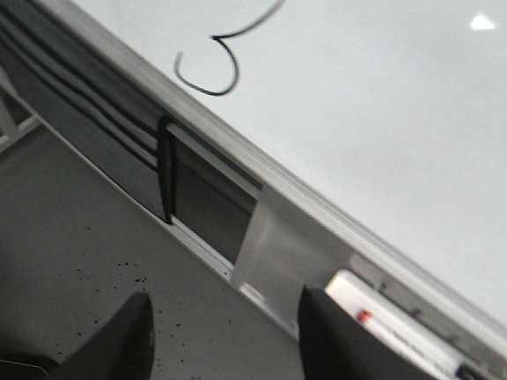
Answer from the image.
**Question:** Relative to the gripper's current aim, how far over and up or down is the tray at (x=411, y=338)? [metres]
**Answer:** 0.178 meters right and 0.198 meters down

**Question:** How far in the gripper's pointing direction does the tray at (x=411, y=338) lie beyond the fingertips? [metres]
**Answer:** about 0.244 meters

